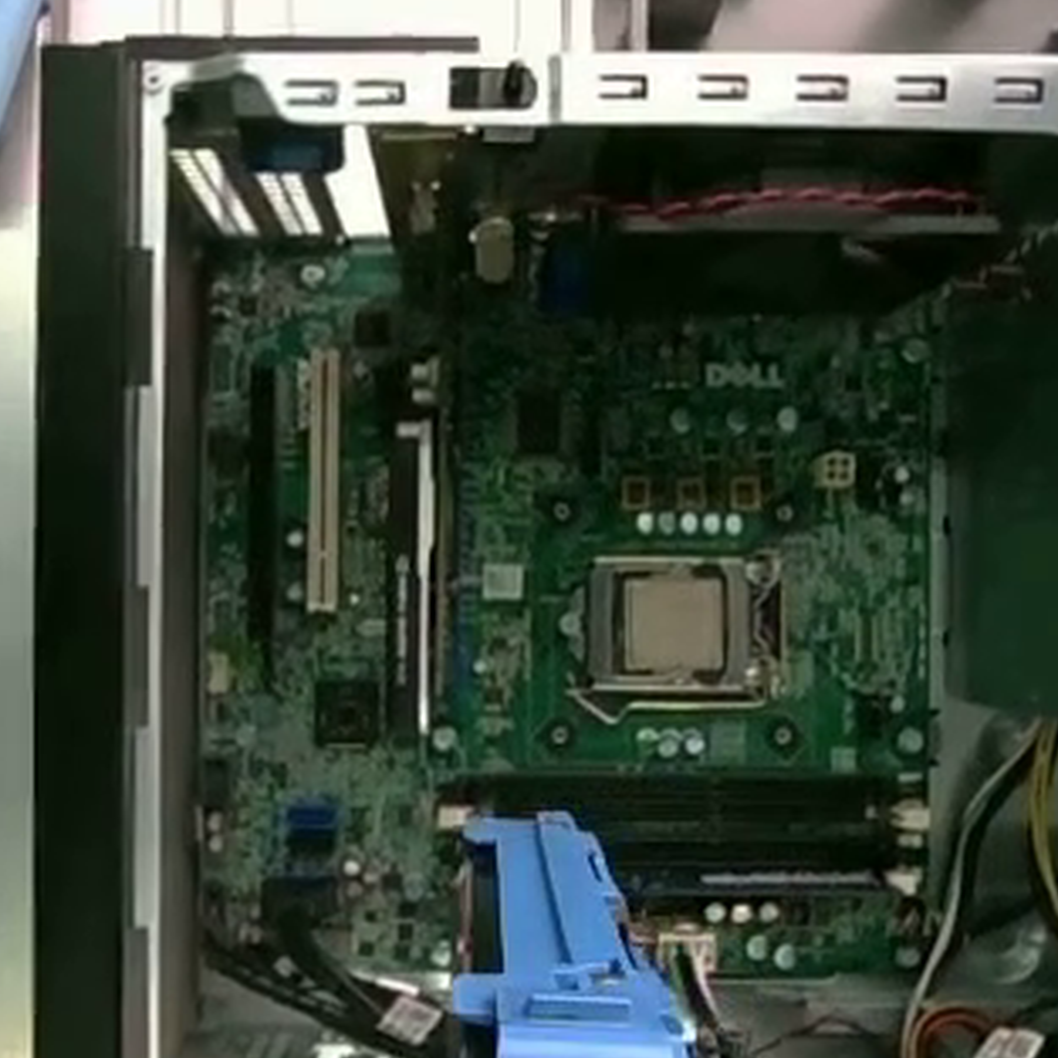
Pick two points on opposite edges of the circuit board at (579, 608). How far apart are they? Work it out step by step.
True size ≈ 24.1 cm
Endpoints: (207, 608), (927, 608)
Size in pixels = 927 − 207 = 720 px
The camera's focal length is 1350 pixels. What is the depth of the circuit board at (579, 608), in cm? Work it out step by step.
Distance = focal length × true size ÷ size in pixels = 1350 × 24.1 ÷ 720 = 45.2 cm
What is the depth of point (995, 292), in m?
0.415
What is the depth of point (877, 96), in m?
0.294
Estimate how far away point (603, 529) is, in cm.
44.9
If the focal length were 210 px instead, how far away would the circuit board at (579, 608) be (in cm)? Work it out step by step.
Distance = focal length × true size ÷ size in pixels = 210 × 24.1 ÷ 720 = 7.0 cm
